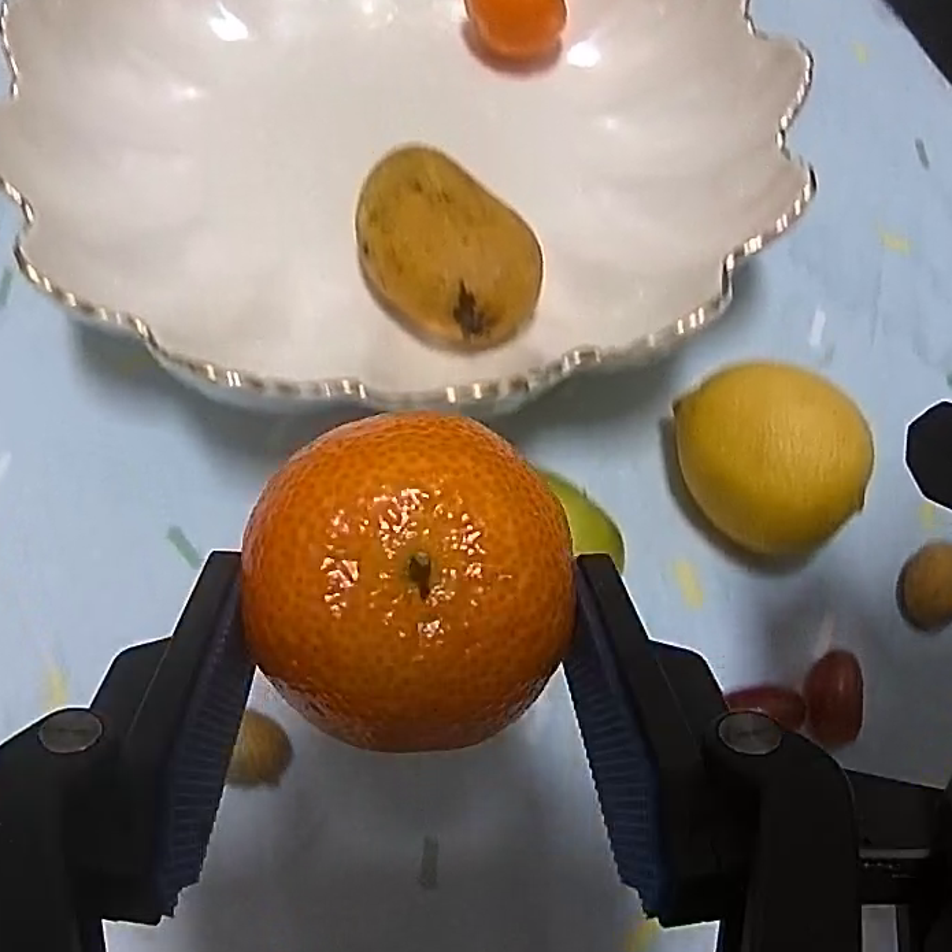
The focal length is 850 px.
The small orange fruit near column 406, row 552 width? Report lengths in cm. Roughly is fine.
4

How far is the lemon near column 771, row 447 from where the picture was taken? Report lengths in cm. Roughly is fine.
22

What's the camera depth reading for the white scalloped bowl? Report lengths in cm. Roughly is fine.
33

